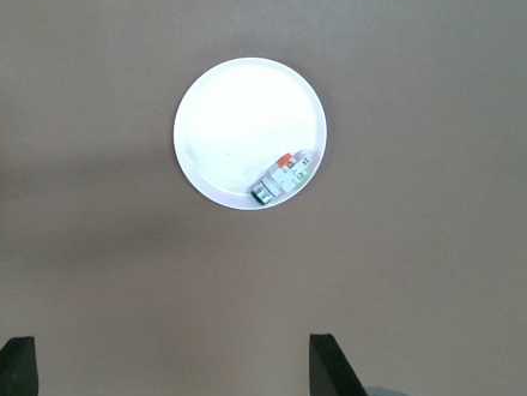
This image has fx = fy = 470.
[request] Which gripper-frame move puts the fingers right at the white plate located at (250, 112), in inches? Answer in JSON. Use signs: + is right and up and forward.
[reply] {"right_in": 2.9, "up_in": 3.5, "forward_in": 16.5}
